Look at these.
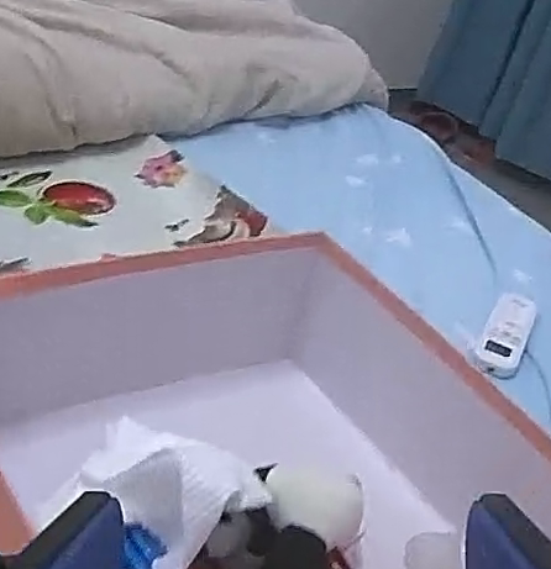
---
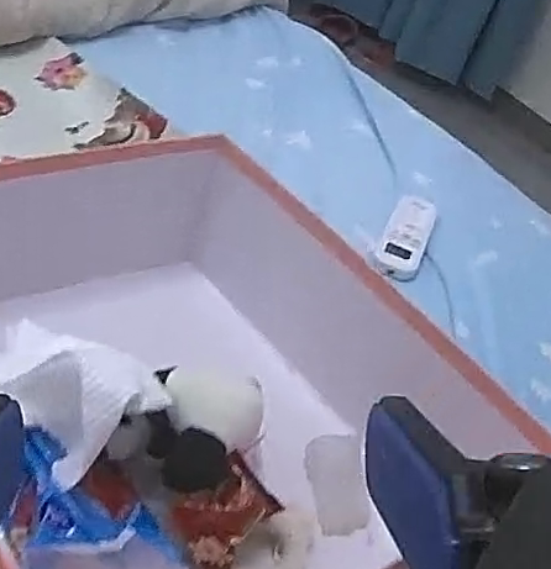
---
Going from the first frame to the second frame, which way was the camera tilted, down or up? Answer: down
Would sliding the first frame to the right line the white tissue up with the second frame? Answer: no
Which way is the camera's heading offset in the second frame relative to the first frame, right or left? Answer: right
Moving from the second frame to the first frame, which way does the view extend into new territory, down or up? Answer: up
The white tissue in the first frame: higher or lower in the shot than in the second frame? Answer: lower
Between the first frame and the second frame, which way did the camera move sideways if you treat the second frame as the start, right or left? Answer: left
